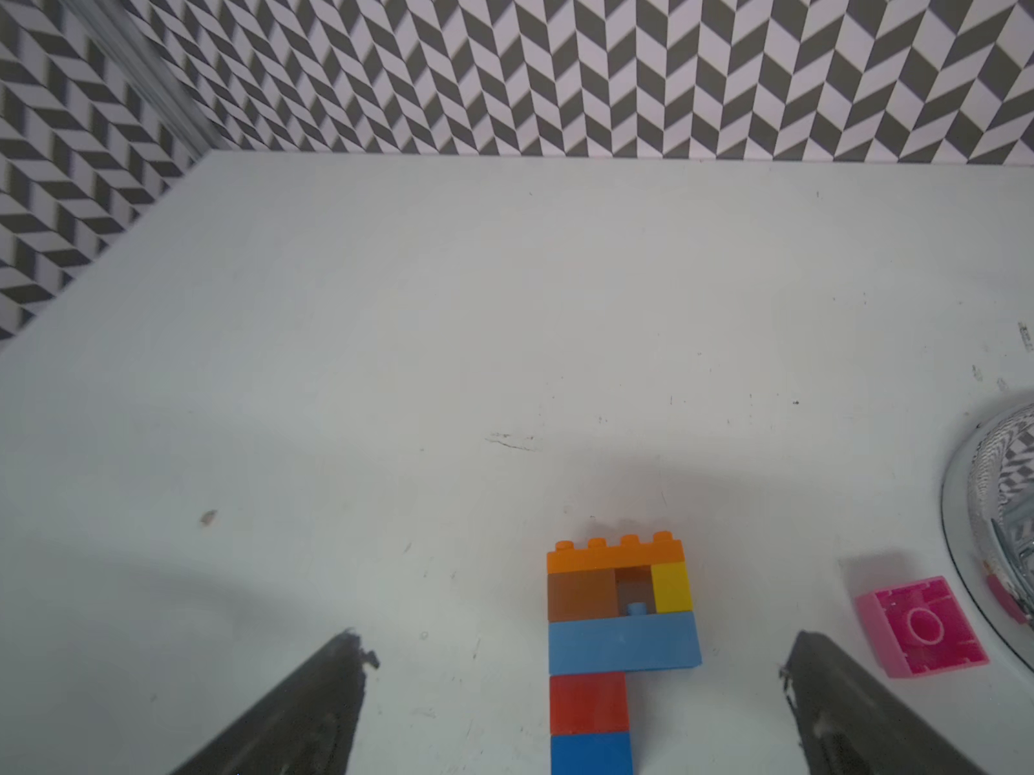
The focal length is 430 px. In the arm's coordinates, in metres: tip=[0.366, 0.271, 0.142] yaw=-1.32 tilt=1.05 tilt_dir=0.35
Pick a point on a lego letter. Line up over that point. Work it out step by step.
Lego letter: at (620, 638)
Spot straight below the gripper: (605, 680)
Offset right in the picture ≈ 0.007 m
Offset up in the picture ≈ 0.014 m
Picture right, in the arm's axes = (cos(yaw), sin(yaw)) = (cos(-1.32), sin(-1.32)) = (0.248, -0.969)
Picture up, in the arm's axes = (-sin(yaw), cos(yaw)) = (0.969, 0.248)
Move = offset right × picture right + offset up × picture up = 0.007 × (0.248, -0.969) + 0.014 × (0.969, 0.248) = (0.015, -0.003) m
Goal = tip + move = (0.366, 0.271) + (0.015, -0.003) = (0.381, 0.268) m
Length of the move = √(0.015² + (-0.003)²) = 0.015 m
Already lined up (within 0.02 m)? 0.015 < 0.02, so yes
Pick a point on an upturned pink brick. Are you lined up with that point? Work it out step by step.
Upturned pink brick: at (921, 627)
Spot straight below the gripper: (605, 680)
Offset right in the picture ≈ 0.131 m
Offset up in the picture ≈ 0.019 m
Picture right, in the arm's axes = (cos(yaw), sin(yaw)) = (cos(-1.32), sin(-1.32)) = (0.248, -0.969)
Picture up, in the arm's axes = (-sin(yaw), cos(yaw)) = (0.969, 0.248)
Move = offset right × picture right + offset up × picture up = 0.131 × (0.248, -0.969) + 0.019 × (0.969, 0.248) = (0.051, -0.122) m
Goal = tip + move = (0.366, 0.271) + (0.051, -0.122) = (0.417, 0.149) m
Length of the move = √(0.051² + (-0.122)²) = 0.132 m
Lined up (within 0.02 m)? 0.132 ≥ 0.02, so no
